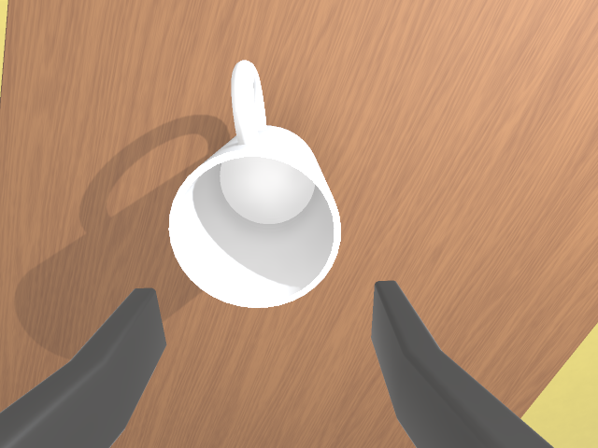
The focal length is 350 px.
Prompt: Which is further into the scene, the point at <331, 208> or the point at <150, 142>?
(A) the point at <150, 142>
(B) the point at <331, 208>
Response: A

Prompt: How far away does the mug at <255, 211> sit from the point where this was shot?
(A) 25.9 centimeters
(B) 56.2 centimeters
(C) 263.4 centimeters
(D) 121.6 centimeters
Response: A

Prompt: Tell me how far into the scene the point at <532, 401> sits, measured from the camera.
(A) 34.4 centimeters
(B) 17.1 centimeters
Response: A

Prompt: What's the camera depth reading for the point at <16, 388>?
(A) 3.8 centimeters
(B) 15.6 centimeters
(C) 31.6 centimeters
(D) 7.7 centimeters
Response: C

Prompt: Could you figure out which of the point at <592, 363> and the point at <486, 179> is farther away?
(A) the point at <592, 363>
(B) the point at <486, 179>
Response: A

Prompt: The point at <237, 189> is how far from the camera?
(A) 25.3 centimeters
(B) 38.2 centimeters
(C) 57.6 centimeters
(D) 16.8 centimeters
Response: A

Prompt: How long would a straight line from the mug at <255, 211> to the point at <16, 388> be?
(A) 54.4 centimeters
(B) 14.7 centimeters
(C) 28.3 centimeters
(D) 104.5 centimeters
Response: C

